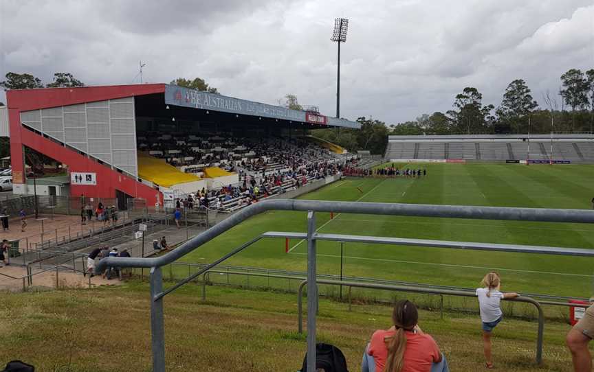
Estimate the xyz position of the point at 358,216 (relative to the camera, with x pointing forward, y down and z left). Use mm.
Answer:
(25125, 1787, -3595)

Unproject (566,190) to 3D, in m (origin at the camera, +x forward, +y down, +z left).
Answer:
(35.34, 0.37, -22.12)

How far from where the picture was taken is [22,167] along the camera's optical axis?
3102 centimetres

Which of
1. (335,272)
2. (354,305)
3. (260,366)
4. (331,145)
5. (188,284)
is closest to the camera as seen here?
(260,366)

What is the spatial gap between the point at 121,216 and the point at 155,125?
17.7 m

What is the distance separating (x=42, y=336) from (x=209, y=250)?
43.0ft

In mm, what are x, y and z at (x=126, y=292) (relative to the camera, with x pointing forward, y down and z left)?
(11180, 2779, 4423)

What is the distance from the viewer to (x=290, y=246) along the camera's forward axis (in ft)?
63.7

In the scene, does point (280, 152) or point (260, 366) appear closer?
point (260, 366)

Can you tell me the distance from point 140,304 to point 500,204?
2565 cm

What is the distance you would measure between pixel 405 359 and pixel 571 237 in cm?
2105

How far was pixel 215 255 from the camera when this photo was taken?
18.1m

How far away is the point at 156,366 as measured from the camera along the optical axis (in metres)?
2.84

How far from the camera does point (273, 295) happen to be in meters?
11.9

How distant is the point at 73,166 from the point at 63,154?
111cm

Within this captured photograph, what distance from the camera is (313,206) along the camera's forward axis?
2469mm

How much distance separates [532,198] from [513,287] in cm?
2076

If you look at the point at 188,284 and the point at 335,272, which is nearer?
the point at 188,284

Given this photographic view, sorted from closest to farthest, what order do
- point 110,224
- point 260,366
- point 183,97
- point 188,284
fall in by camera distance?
1. point 260,366
2. point 188,284
3. point 110,224
4. point 183,97

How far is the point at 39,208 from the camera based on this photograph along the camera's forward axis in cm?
2833

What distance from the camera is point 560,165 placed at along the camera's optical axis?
207 feet

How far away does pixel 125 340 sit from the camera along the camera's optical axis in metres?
5.57

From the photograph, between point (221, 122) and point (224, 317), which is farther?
point (221, 122)
